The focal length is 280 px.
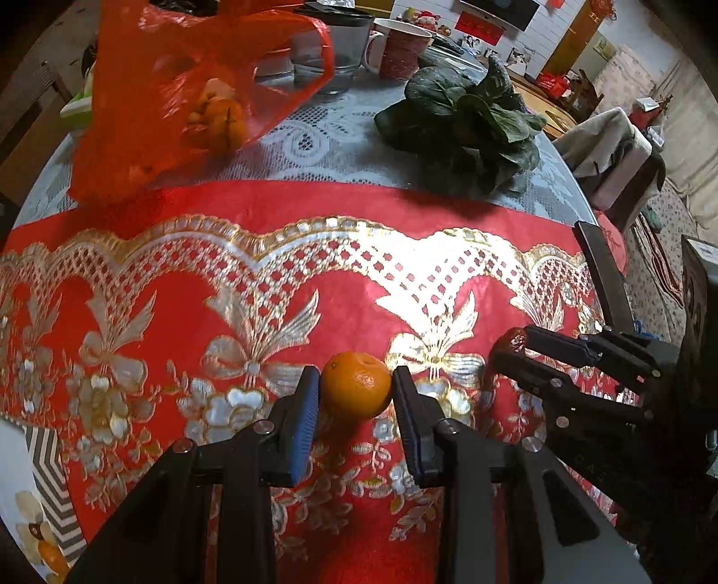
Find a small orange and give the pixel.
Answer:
(357, 391)

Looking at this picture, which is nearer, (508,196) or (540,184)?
(508,196)

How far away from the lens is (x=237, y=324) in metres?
0.148

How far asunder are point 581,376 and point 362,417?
215 mm

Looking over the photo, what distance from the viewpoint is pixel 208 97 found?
0.618 ft

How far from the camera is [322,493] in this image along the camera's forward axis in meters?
0.124

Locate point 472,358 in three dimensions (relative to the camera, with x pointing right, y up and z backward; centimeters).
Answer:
(7.6, -3.7, -16.8)

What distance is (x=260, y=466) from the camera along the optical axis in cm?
6.2

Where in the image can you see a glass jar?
(348, 54)

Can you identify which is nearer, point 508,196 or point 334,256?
point 334,256

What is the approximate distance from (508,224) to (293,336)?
209 millimetres

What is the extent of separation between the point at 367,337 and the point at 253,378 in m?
0.069

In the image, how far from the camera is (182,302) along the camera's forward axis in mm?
145

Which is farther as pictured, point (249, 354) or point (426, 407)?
point (249, 354)

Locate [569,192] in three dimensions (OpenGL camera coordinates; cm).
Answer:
(31.2, 16.1, -29.1)

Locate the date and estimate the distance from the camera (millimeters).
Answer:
[516, 339], 161 millimeters

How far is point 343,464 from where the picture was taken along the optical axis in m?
0.132

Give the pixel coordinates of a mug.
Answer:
(402, 54)

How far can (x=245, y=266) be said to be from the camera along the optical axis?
16.1cm

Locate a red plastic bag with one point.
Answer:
(180, 90)

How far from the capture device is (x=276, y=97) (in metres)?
0.172

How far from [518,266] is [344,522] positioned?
0.746 feet
